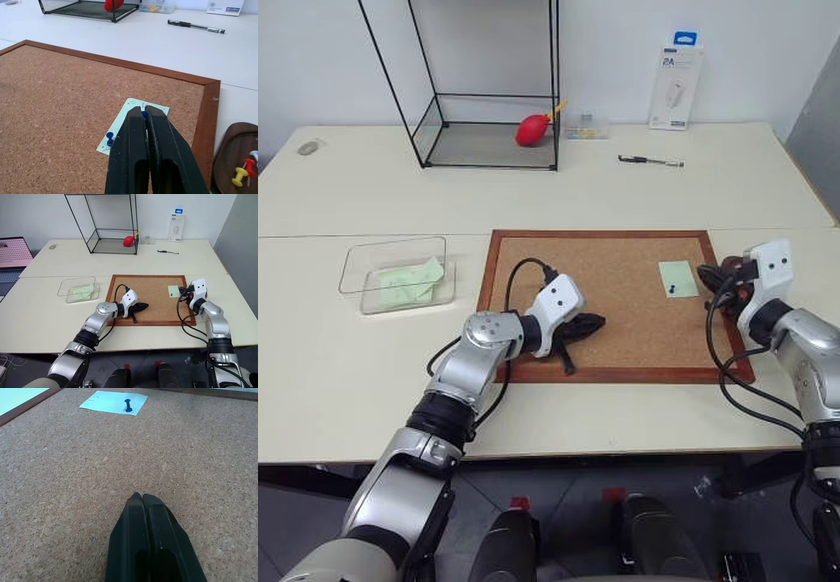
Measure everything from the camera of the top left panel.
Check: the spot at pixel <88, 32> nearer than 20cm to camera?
no

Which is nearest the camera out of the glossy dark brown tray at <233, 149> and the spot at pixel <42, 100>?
the glossy dark brown tray at <233, 149>

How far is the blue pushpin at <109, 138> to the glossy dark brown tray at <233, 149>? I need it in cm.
11.2cm

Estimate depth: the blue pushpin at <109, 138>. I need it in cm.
14.4cm

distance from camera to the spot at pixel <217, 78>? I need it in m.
0.235m

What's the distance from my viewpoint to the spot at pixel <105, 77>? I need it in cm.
23.1cm

